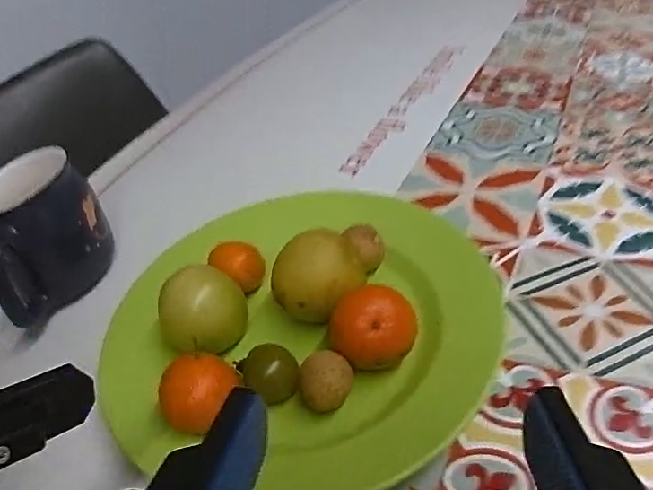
> In the camera image, which way does the gripper travel when it goes straight from the orange at x=374, y=321 over to the mug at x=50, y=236: left or right?
left
> If the photo were mistakenly rotated 180 degrees and then flipped top-to-bottom, which side of centre would the mug be on, right or left?
right
> Sweeping upward from the bottom border of the picture, would the mug be reached after the orange at x=374, y=321?
yes
